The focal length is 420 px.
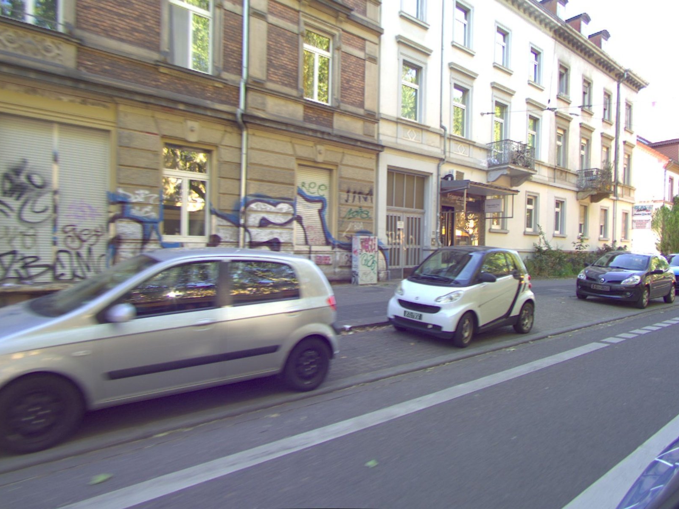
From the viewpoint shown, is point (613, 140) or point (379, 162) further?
point (613, 140)

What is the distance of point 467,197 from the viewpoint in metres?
14.9

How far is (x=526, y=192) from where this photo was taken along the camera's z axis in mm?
19770

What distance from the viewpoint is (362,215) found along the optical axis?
13270 millimetres

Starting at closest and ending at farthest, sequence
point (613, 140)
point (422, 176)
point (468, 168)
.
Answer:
point (422, 176), point (468, 168), point (613, 140)

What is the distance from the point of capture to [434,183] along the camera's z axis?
15.5 metres

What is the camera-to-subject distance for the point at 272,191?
11205mm

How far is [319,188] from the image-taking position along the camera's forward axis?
1256 centimetres

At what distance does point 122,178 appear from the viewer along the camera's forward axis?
9.09 metres

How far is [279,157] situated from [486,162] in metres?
10.1

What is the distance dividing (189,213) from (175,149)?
7.01 feet

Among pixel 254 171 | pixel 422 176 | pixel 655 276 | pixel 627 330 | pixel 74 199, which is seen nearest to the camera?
pixel 627 330

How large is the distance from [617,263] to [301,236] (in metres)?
10.0

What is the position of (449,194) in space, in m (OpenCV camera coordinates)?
(4.23, -2.23, 16.27)

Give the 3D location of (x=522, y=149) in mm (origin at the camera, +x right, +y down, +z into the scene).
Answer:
(7644, -4232, 17729)

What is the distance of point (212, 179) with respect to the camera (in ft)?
34.5

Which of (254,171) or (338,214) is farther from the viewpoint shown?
(338,214)

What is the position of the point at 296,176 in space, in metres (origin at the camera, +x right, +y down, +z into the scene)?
(-1.22, -2.11, 11.83)

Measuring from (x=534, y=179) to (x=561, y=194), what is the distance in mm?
2807

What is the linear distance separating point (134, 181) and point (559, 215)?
21246 millimetres

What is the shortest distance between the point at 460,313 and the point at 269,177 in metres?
6.59

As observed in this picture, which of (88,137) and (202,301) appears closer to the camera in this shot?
(202,301)

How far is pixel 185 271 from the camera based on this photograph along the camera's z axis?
16.6 feet
